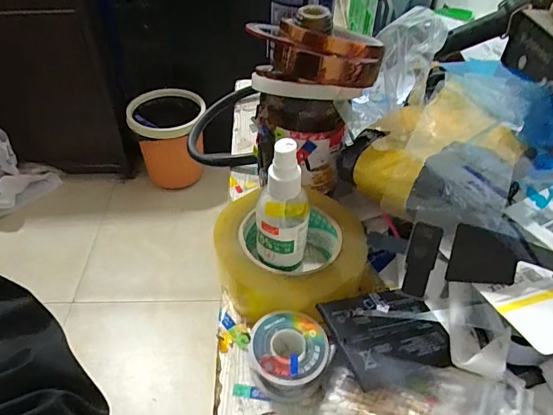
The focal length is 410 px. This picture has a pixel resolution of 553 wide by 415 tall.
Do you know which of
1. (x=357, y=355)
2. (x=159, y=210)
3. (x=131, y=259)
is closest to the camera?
(x=357, y=355)

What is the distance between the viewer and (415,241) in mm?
278

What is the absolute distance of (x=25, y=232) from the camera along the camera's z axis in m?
1.362

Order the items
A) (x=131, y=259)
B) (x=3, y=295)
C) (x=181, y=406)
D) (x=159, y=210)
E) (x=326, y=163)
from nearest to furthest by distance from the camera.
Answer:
(x=3, y=295), (x=326, y=163), (x=181, y=406), (x=131, y=259), (x=159, y=210)

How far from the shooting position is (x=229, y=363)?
0.303 metres

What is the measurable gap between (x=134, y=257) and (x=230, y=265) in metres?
1.114

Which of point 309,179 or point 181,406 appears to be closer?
point 309,179

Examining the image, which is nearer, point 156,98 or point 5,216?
point 5,216

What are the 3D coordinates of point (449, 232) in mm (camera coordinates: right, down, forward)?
(113, 16, 276)

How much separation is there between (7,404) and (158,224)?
1.263 meters

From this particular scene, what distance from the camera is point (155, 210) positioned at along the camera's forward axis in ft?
4.974

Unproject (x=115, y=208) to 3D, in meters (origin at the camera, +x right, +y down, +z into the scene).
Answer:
(-0.621, 0.004, 1.547)

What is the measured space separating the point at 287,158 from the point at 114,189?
1.451m

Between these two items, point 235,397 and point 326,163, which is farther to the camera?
point 326,163

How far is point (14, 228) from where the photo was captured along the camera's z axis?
1372 millimetres

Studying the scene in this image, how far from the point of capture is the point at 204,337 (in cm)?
111.5

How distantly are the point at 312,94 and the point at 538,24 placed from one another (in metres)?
0.312

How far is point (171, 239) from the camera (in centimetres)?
140.2

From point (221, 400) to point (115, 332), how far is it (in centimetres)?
96.1

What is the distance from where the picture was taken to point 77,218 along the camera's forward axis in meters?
1.440

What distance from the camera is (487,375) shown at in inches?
10.63

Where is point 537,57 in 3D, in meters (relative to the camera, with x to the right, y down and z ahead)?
(0.284, -0.163, 0.464)

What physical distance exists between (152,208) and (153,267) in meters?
0.294
